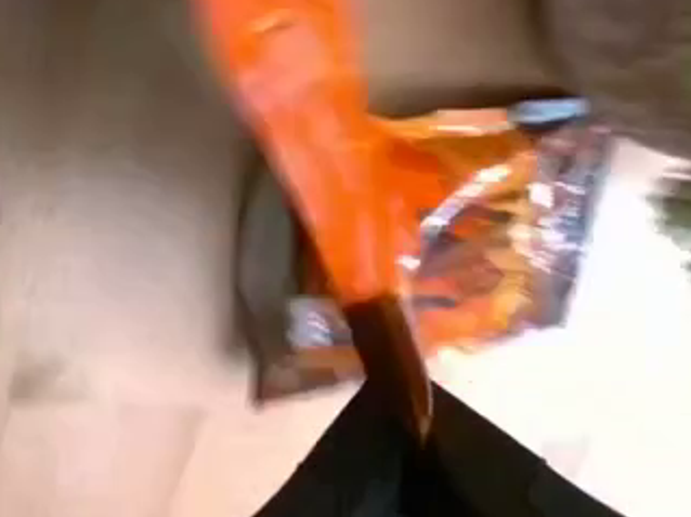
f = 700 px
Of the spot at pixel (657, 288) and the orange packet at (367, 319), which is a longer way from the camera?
the spot at pixel (657, 288)
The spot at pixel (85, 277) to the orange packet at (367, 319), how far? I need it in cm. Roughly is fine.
9 cm
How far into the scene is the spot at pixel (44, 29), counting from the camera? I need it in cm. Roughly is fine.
13 cm
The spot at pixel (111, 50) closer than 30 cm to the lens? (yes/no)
yes
